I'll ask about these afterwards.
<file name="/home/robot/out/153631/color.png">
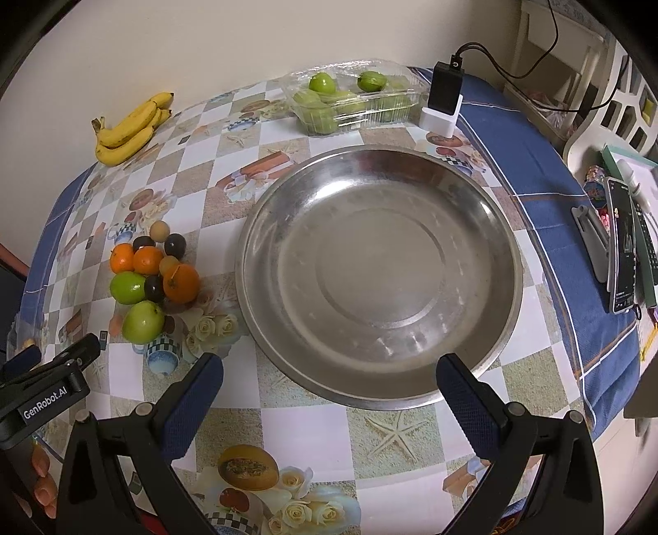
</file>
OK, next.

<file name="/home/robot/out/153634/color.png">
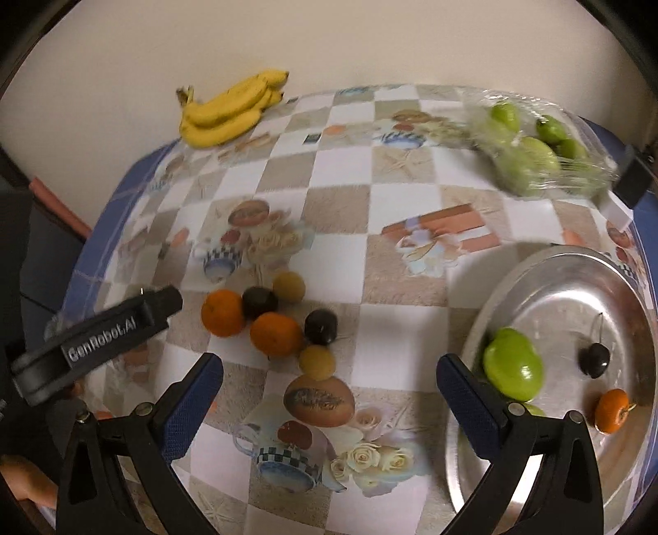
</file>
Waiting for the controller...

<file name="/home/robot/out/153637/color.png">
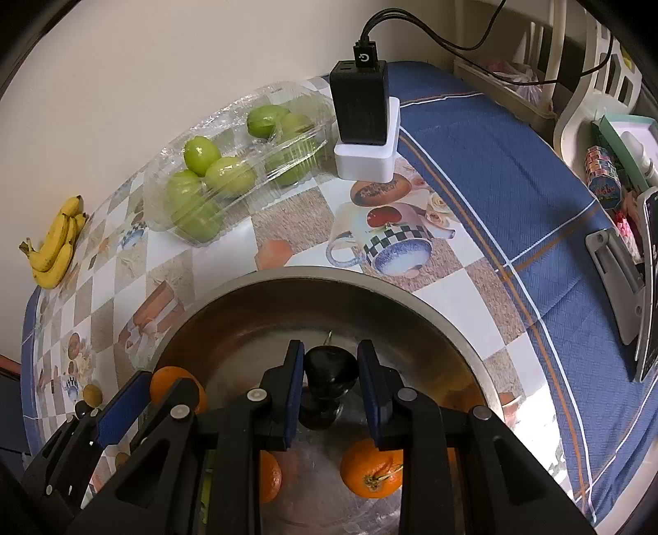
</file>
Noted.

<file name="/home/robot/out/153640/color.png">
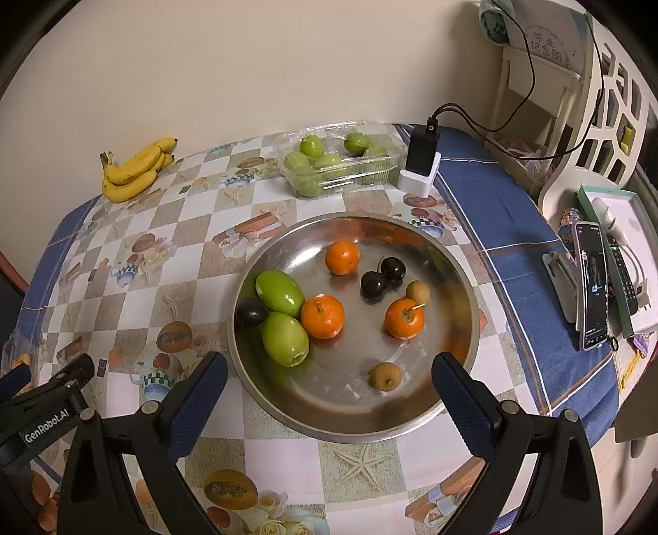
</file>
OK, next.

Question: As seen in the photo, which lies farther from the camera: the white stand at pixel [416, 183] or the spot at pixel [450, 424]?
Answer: white stand at pixel [416, 183]

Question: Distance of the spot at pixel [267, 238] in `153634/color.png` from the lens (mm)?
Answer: 236

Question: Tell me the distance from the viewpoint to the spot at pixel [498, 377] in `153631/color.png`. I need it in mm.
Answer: 160

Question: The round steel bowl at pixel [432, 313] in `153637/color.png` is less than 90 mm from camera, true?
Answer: No

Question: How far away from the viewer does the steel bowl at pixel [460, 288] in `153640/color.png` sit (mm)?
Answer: 223

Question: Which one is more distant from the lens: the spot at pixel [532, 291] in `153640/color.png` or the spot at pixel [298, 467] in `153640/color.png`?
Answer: spot at pixel [532, 291] in `153640/color.png`

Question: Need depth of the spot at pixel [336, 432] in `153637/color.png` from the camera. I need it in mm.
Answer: 134

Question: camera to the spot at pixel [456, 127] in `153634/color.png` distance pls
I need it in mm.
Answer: 239

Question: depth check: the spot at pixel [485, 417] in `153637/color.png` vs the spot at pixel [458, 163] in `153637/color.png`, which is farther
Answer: spot at pixel [458, 163] in `153637/color.png`

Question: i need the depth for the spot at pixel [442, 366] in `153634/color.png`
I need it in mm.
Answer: 96

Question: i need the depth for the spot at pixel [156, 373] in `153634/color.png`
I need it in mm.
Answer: 209

